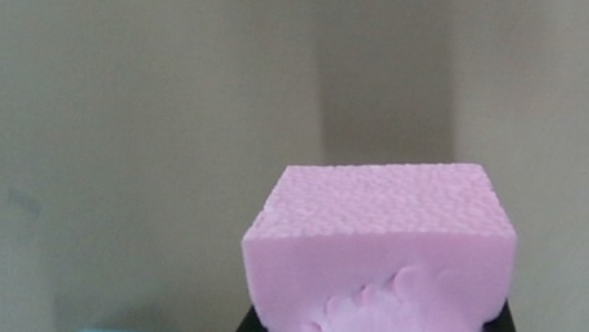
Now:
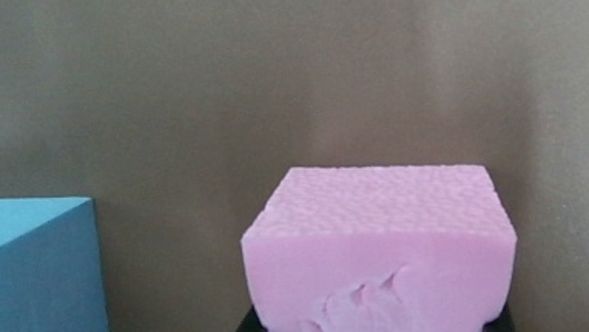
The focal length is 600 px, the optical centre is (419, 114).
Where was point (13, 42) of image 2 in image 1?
[144, 248]
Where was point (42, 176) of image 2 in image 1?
[155, 327]
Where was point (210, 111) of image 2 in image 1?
hidden
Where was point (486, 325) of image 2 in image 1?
on the gripper
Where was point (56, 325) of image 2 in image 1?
out of view
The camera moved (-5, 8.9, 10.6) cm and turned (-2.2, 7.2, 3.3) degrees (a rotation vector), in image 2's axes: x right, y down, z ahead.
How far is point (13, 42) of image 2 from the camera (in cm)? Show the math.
Match in image 1: (144, 248)
Lens distortion: small
With the camera's turn undone = (144, 248) rotated by (2.2, -7.2, -3.3) degrees = (58, 251)
Parallax in y = 251 - 42 = 209 px
Pixels from centre = 251 - 114 = 137 px
Depth = (focal length * move down - pixels from centre * move ahead) / parallax = (600 * 8.9 - 137 * 10.6) / 209 = (5340 - 1452.2) / 209 = 3887.8 / 209 = 18.6 cm
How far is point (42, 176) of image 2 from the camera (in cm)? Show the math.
Match in image 1: (155, 327)
Lens distortion: small
With the camera's turn undone = (155, 327) rotated by (2.2, -7.2, -3.3) degrees = (77, 332)
Parallax in y = 332 - 176 = 156 px
Pixels from centre = 332 - 114 = 218 px
Depth = (focal length * move down - pixels from centre * move ahead) / parallax = (600 * 8.9 - 218 * 10.6) / 156 = (5340 - 2310.8) / 156 = 3029.2 / 156 = 19.4 cm
